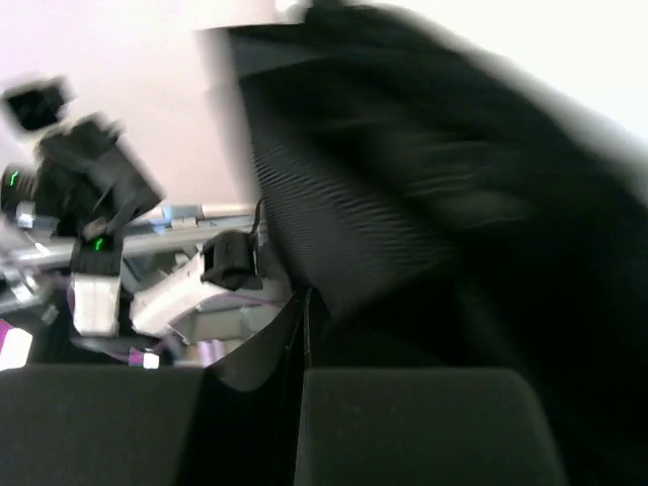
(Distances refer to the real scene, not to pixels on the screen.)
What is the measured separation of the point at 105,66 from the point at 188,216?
15.25 inches

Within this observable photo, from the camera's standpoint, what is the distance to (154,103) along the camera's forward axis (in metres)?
0.74

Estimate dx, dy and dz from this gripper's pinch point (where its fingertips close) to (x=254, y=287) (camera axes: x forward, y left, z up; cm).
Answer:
(46.4, 10.1, -4.2)

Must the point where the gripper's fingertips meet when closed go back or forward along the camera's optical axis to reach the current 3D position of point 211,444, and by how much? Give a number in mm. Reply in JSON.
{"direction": "back", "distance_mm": 114}

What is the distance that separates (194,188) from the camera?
928mm

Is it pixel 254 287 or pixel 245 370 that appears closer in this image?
pixel 245 370

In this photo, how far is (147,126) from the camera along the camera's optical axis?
2.537 feet

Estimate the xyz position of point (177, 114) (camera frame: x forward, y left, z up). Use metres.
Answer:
(0.763, 0.284, 0.260)

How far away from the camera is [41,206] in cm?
42.4

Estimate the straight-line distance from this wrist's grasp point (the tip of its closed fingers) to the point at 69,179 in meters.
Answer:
0.33

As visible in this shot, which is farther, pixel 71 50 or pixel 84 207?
pixel 71 50

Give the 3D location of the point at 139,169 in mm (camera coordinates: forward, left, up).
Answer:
(364, 171, 73)

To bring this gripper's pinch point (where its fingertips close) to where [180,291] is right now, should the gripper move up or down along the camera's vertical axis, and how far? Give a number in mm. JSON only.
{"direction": "down", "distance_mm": 50}

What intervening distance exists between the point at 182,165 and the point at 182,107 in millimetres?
148

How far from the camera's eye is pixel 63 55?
0.64m

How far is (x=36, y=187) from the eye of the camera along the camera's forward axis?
42.1 centimetres

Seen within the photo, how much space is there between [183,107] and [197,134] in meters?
0.07

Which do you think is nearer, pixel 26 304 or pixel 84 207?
pixel 84 207

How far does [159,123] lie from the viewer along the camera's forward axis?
0.77 m

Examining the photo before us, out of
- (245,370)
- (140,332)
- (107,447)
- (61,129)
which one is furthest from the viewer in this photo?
(140,332)

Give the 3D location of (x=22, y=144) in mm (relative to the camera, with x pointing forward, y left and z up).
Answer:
(770, 592, 206)

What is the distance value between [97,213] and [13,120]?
0.11 metres

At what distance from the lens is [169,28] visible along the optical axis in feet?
2.08

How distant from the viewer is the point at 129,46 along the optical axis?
64.6cm

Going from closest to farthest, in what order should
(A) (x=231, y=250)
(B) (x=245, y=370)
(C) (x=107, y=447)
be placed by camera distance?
(C) (x=107, y=447) → (B) (x=245, y=370) → (A) (x=231, y=250)

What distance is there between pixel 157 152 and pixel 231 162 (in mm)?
153

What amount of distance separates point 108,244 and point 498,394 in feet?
1.78
